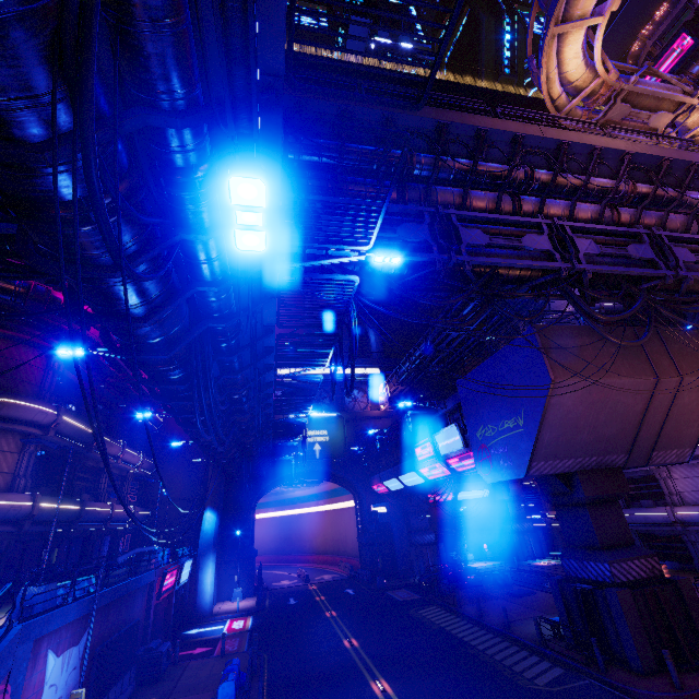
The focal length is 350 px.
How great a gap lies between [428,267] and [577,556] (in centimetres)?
1606

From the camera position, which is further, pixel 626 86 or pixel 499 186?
pixel 626 86

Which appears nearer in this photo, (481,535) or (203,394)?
(203,394)

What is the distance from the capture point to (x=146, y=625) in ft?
64.1

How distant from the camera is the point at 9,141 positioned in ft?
11.8

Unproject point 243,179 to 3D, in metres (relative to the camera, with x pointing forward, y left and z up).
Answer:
(2.27, 0.69, 1.10)

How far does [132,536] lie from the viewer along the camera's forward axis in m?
33.9

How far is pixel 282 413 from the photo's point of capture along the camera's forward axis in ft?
69.3

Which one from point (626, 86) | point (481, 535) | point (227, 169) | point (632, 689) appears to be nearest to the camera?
point (227, 169)

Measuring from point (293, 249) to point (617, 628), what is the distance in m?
19.4

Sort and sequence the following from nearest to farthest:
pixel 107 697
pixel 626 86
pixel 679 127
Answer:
pixel 107 697, pixel 626 86, pixel 679 127

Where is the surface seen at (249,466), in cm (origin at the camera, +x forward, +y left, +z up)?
(2884, 825, -969)

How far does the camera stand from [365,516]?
41.8 metres

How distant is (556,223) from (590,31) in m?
10.4

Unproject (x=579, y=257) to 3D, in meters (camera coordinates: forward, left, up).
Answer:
(13.33, -8.77, 3.52)

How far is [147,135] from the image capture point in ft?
15.2

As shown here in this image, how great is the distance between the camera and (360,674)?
16.2 m

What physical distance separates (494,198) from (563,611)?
1948 centimetres

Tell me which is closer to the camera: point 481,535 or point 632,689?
point 632,689

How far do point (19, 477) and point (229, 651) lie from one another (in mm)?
15424

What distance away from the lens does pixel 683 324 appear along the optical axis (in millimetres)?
36875

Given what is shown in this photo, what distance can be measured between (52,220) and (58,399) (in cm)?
2327

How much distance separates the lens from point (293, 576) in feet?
154
